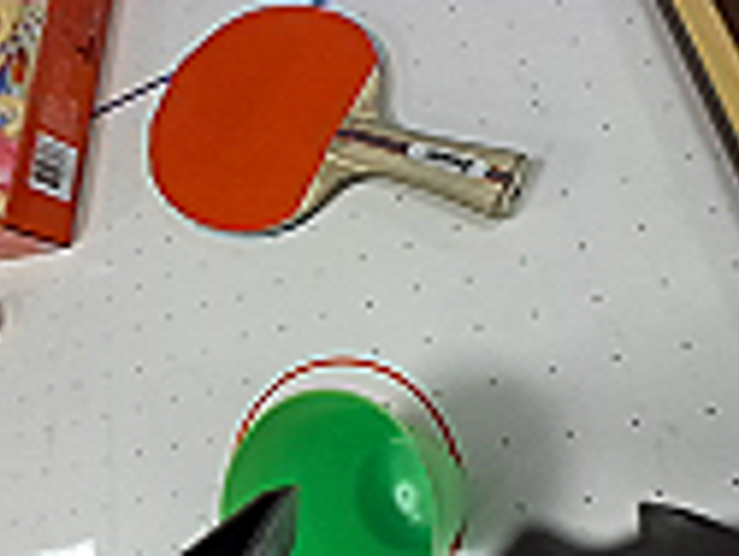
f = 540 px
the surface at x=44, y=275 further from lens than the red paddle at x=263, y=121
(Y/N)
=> Y
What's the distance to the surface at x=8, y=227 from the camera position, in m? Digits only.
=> 0.351
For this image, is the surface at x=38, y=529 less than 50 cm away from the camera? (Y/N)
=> Y
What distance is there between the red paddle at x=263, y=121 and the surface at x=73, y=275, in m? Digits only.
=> 0.178
